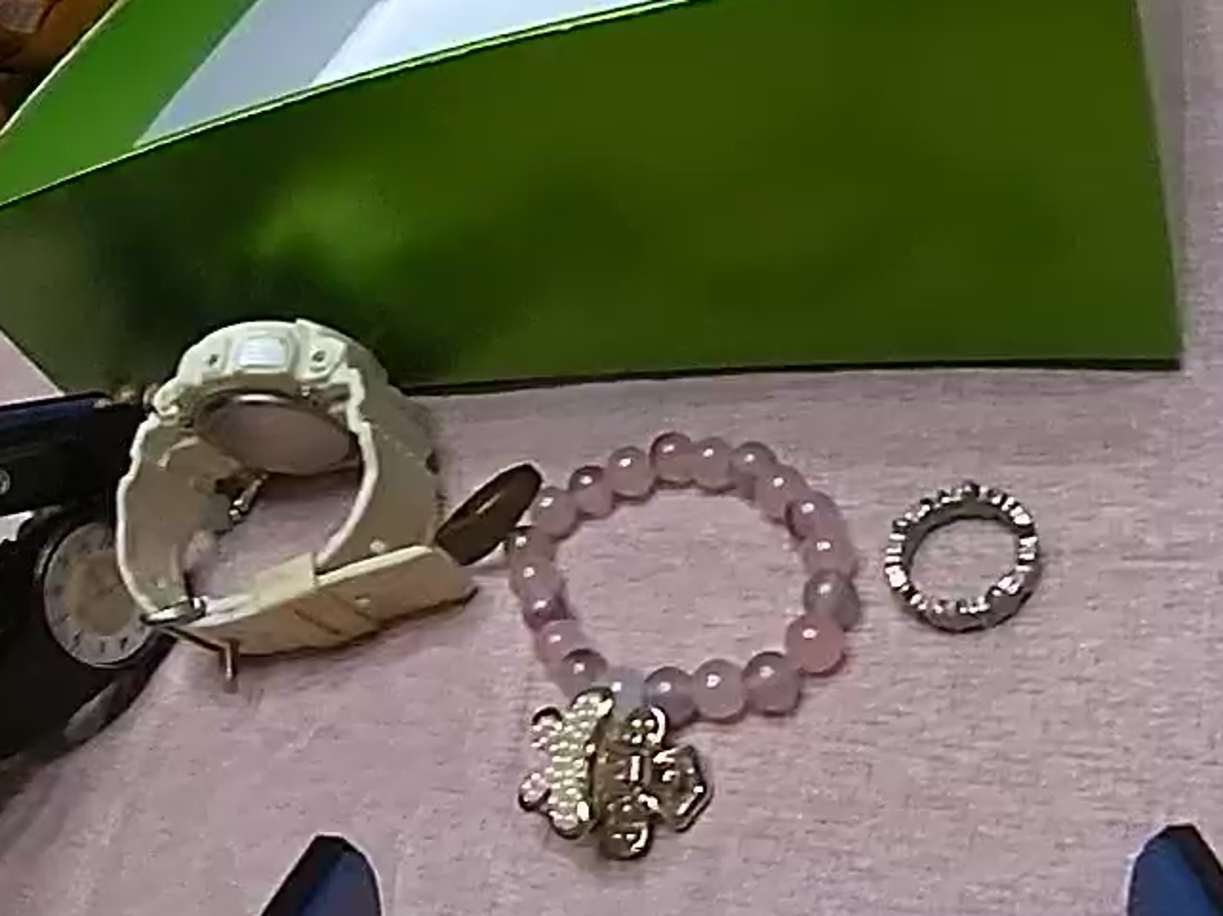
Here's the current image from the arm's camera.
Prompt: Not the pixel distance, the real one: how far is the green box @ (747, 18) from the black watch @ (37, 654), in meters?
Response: about 0.17 metres

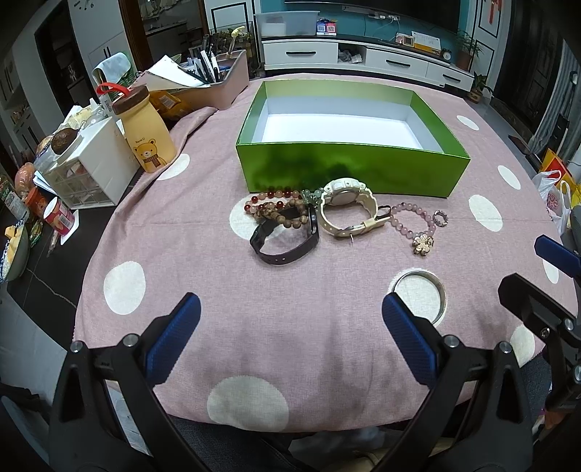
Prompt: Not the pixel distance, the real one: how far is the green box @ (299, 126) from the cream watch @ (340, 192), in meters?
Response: about 0.19 metres

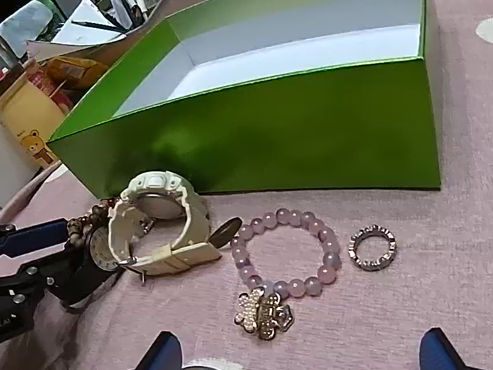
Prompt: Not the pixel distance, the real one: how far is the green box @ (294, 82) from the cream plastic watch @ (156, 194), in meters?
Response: about 0.11 metres

